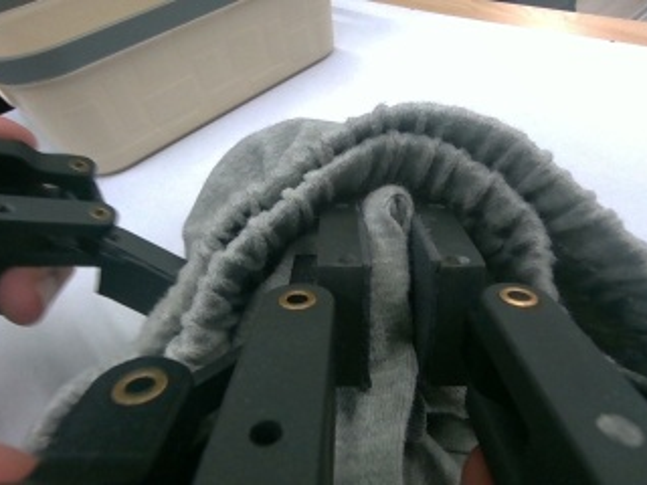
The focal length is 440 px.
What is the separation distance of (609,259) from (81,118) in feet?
0.98

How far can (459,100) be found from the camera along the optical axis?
31.5cm

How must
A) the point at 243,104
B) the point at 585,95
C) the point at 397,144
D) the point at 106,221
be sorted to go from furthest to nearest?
the point at 243,104 → the point at 585,95 → the point at 106,221 → the point at 397,144

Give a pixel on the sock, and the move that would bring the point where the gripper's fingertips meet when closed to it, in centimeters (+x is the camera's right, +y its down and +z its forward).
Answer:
(488, 182), offset (2.2, -2.2, -1.3)

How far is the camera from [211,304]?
9.8 centimetres

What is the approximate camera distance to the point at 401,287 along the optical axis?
9.1cm

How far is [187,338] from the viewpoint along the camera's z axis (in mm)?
98

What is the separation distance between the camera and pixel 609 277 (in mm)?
97

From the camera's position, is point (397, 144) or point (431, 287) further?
point (397, 144)

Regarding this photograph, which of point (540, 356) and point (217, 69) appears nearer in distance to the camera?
point (540, 356)

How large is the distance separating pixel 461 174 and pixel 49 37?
441 millimetres

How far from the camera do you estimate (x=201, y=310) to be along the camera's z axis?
0.10 m

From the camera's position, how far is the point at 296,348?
64 millimetres

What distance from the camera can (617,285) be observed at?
0.10 metres

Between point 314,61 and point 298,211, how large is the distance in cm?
32.8

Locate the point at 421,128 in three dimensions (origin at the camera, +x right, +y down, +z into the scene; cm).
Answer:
(2.3, -2.7, 10.3)

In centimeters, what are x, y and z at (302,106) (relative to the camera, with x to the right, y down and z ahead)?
(-1.6, -10.8, 34.7)

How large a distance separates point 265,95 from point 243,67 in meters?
0.03
